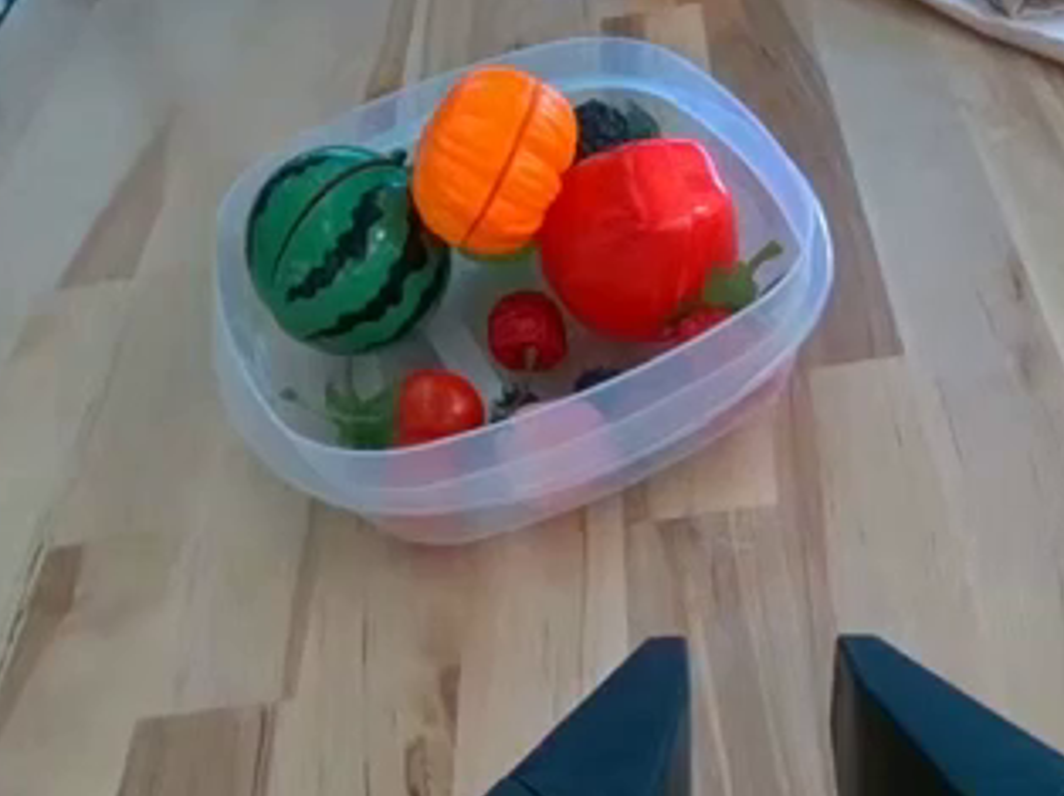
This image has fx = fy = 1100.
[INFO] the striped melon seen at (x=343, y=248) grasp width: 4.9 cm.
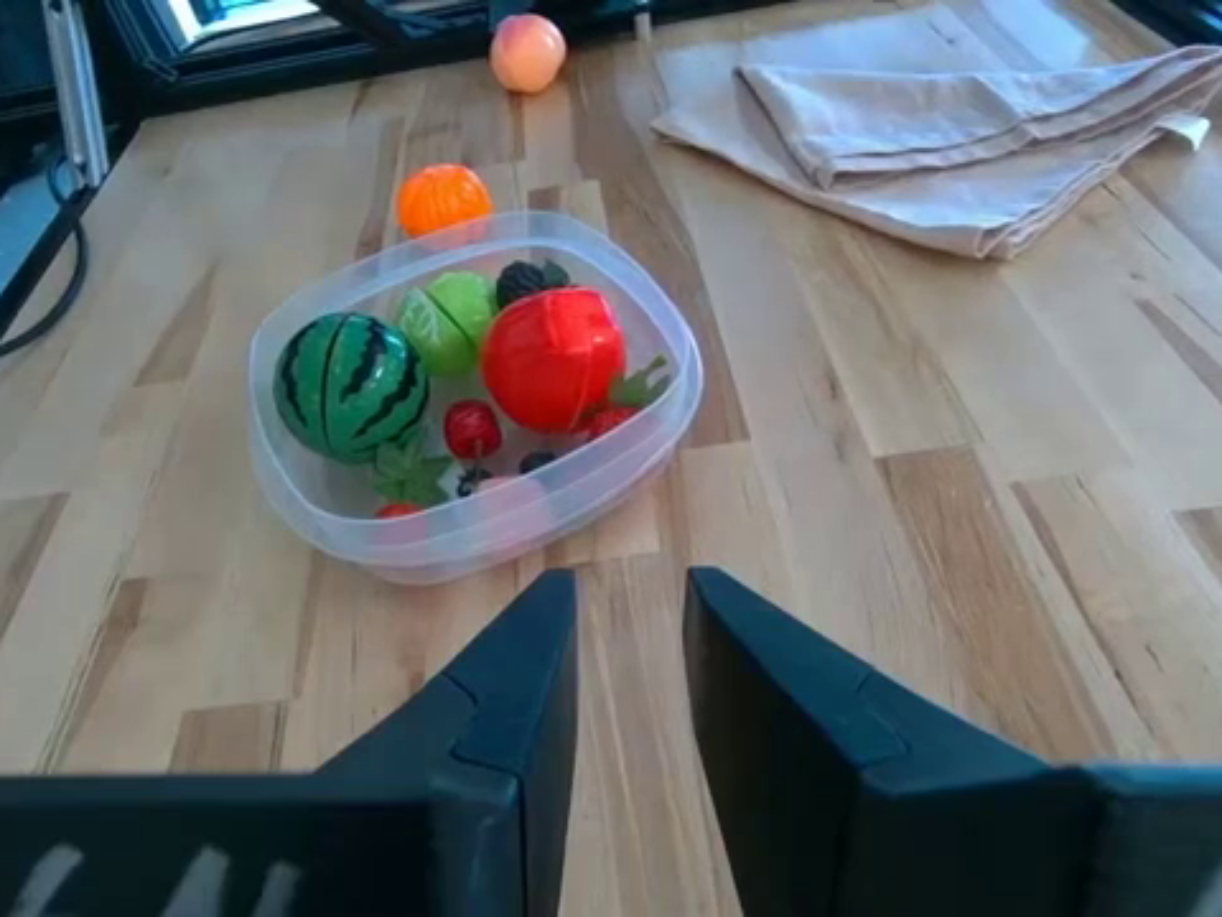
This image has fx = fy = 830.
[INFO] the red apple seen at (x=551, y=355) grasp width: 5.6 cm.
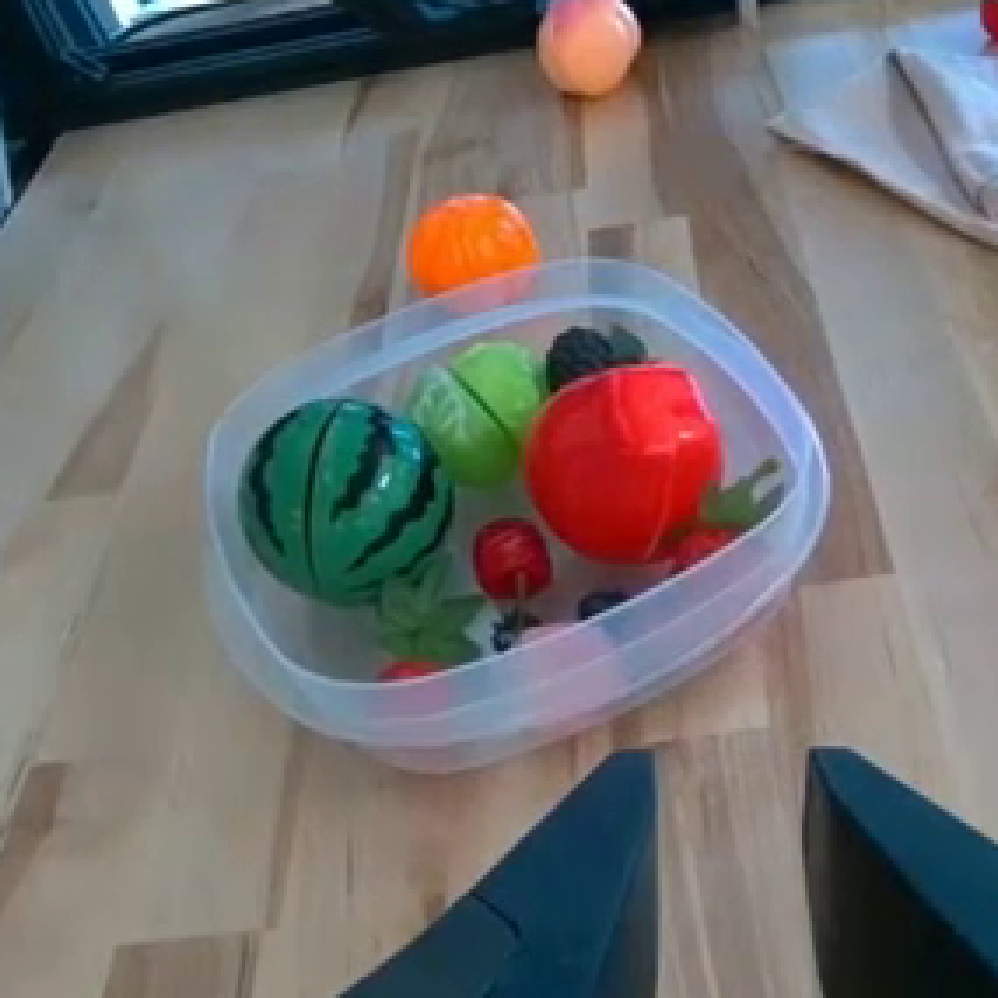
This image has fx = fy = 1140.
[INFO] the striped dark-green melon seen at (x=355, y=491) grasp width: 5.6 cm.
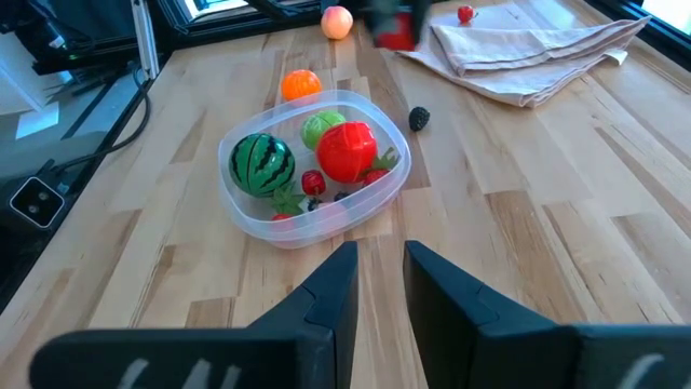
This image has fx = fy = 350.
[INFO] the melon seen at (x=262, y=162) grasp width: 5.6 cm.
